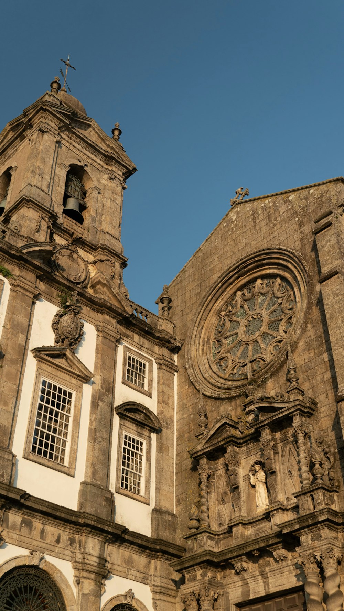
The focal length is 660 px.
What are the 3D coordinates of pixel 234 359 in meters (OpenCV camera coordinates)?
(1.89, 1.64, 19.91)

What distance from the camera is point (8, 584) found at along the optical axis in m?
13.9

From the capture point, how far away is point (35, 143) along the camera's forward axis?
72.0 ft

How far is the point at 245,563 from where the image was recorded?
15359 mm

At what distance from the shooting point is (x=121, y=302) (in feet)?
66.8

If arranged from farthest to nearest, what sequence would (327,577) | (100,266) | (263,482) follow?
(100,266), (263,482), (327,577)

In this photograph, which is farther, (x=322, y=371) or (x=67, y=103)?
(x=67, y=103)

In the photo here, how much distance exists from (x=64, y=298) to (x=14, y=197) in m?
4.86

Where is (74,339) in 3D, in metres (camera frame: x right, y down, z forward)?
(-2.70, 0.94, 18.08)

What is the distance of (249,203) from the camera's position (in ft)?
73.8

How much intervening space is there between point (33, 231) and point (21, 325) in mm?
3789

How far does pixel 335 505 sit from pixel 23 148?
15727 mm

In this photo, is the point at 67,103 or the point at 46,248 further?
the point at 67,103

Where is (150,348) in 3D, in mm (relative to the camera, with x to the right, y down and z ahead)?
(-679, 1379, 21016)

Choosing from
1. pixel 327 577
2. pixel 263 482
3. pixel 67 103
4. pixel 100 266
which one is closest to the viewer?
pixel 327 577

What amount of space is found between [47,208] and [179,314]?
5.85 m

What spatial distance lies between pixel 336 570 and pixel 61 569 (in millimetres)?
6136

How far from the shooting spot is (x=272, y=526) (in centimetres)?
1518

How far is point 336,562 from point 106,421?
7.14 metres

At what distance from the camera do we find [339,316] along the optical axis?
16.2 meters

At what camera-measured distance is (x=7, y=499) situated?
46.9 ft

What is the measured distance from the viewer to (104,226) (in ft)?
74.5
